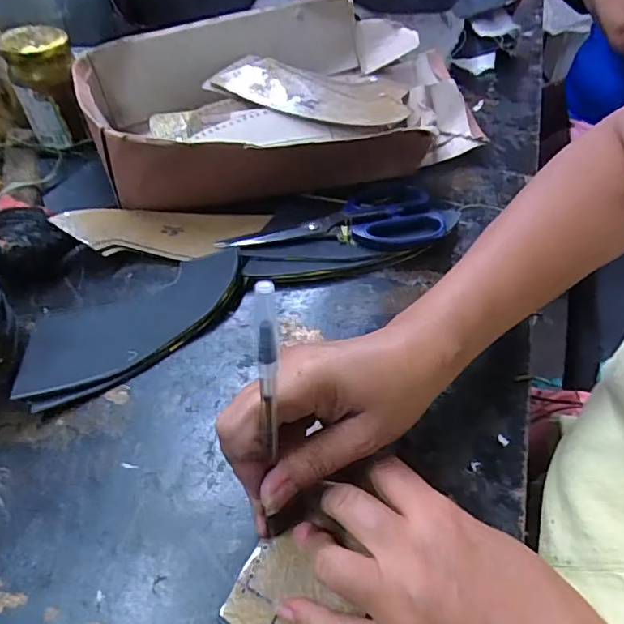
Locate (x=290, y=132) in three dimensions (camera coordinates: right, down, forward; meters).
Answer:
(-0.019, -0.168, 0.502)

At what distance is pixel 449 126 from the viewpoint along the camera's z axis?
0.544 metres

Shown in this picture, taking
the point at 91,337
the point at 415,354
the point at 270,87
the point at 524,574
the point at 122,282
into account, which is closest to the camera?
the point at 524,574

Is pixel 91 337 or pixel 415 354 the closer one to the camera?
pixel 415 354

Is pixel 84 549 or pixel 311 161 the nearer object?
pixel 84 549

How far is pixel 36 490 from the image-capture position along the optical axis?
1.014ft

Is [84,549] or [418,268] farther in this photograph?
[418,268]

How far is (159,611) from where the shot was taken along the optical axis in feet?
0.850

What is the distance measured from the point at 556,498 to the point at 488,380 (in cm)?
8.9

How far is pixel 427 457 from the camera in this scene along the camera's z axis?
309mm

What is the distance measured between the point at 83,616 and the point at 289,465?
0.135 m

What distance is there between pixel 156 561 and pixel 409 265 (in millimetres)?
287

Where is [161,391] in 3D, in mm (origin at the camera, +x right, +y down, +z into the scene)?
(-102, 55, 356)

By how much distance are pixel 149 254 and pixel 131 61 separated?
21.1cm

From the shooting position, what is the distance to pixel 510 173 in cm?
52.3

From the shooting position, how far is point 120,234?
0.445 m

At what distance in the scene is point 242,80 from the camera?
529 mm

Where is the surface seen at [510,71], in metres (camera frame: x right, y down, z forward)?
(0.263, -0.316, 0.690)

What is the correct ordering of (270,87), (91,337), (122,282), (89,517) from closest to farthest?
(89,517), (91,337), (122,282), (270,87)

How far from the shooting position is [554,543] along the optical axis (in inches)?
10.54

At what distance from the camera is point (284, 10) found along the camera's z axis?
55.1cm

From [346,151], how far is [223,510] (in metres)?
0.308

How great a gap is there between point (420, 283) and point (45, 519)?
0.998ft
